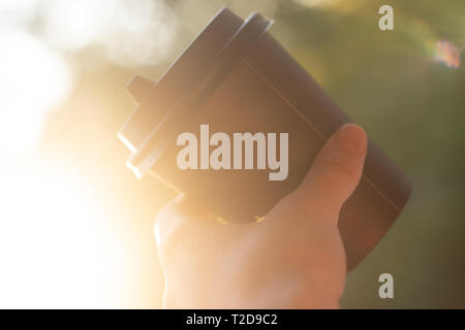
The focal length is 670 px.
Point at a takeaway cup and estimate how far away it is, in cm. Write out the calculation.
Location: (253, 105)
Edges: (135, 76), (398, 215)
Apparent span = √((398 − 135)² + (215 − 76)²) = 297 px
Actual span ≈ 13.0 cm
Distance from the camera = focal length × actual span ÷ apparent span = 670 × 13.0 ÷ 297 = 29.3 cm
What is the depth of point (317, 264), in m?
0.287
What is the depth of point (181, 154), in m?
0.292
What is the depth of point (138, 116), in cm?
29.2
